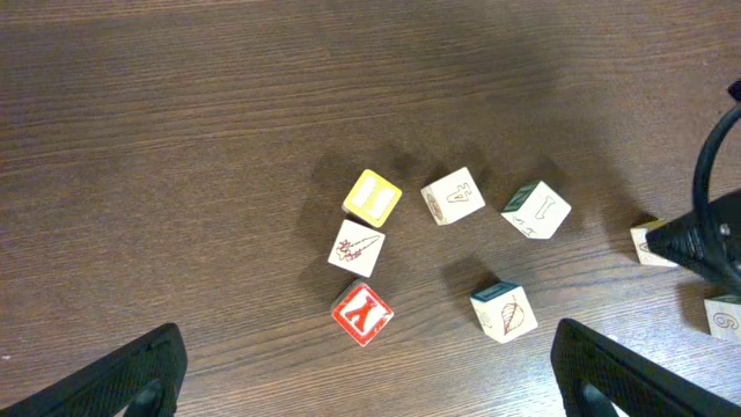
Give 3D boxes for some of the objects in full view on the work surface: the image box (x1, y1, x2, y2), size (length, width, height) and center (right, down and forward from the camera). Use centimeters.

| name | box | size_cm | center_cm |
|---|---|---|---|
| wooden toy block | [421, 167, 485, 225] | [3.2, 3.0, 3.1] | [5.7, -0.7, 27.4] |

